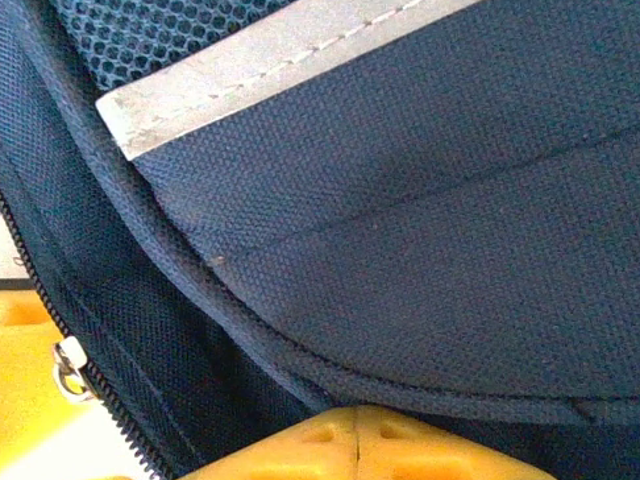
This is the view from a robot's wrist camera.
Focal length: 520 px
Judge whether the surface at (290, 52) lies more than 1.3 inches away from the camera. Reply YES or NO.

YES

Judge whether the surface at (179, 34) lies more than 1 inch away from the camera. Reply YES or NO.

YES

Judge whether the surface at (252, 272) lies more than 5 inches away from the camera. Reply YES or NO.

NO

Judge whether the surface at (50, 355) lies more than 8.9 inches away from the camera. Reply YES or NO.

NO

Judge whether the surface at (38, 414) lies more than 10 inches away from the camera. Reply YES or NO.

NO

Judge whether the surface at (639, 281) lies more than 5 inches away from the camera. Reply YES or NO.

NO

